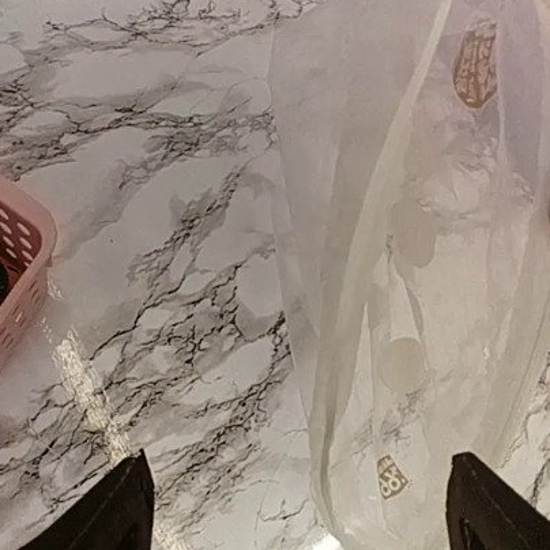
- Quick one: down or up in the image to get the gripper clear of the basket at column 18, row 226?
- Down.
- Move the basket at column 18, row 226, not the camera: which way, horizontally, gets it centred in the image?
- Right.
